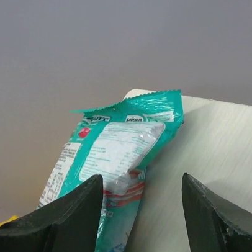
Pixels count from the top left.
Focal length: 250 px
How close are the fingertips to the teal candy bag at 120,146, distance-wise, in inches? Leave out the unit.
1.1
